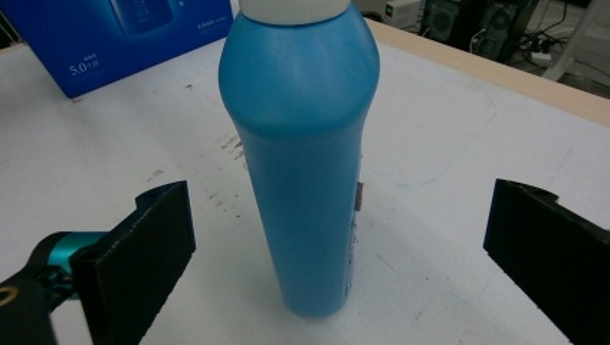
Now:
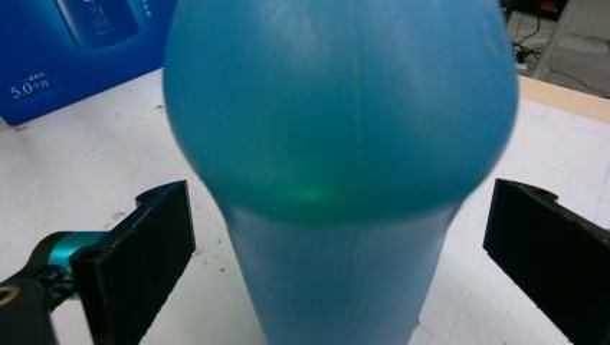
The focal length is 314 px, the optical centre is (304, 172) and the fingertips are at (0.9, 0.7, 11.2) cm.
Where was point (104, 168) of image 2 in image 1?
[145, 136]
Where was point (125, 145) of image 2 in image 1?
[162, 118]
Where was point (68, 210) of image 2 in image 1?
[119, 167]
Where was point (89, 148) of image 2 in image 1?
[133, 119]
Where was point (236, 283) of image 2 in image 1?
[248, 226]
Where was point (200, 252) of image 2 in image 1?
[220, 203]
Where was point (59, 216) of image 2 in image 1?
[112, 171]
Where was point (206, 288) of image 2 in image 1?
[226, 228]
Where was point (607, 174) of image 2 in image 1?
[565, 158]
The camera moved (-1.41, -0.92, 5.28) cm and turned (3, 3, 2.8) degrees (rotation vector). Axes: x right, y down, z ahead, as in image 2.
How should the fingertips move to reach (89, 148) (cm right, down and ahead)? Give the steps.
In image 1: (133, 119)
Lens distortion: small
With the camera's turn undone = (133, 119) rotated by (-3, -3, -2.8) degrees = (110, 143)
Disparity in x = 110 - 89 = 21 px
Pixels from centre = 110 - 304 = -194 px
Depth = (focal length * move right - pixels from centre * move ahead) / disparity = (314 * (-1.41) - (-194) * 5.28) / 21 = (-442.74 - (-1024.32)) / 21 = 581.58 / 21 = 27.7 cm
Right of the camera: about -19.1 cm
Down from the camera: about -2.1 cm
Offset = (right, down, depth) - fingertips = (-19.1, -2.1, 27.7) - (0.9, 0.7, 11.2) = (-20.0, -2.8, 16.5) cm
Between the fingers? no
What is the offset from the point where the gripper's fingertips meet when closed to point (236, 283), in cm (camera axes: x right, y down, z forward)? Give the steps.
In image 1: (248, 226)
Lens distortion: small
With the camera's turn undone = (248, 226) rotated by (-3, -3, -2.8) degrees = (233, 247)
Disparity in y = 247 - 283 = -36 px
Pixels from centre = 247 - 172 = 75 px
Depth = (focal length * move down - pixels from centre * move ahead) / disparity = (314 * (-0.92) - 75 * 5.28) / (-36) = (-288.88 - 396) / (-36) = -684.88 / (-36) = 19.0 cm
Right of the camera = (x - centre x) * depth / focal length = (236 - 304) * 19.0 / 314 = -4.1 cm
Down from the camera = (y - centre y) * depth / focal length = (283 - 172) * 19.0 / 314 = 6.7 cm
Offset = (right, down, depth) - fingertips = (-4.1, 6.7, 19.0) - (0.9, 0.7, 11.2) = (-5.0, 6.0, 7.8) cm
Between the fingers? no
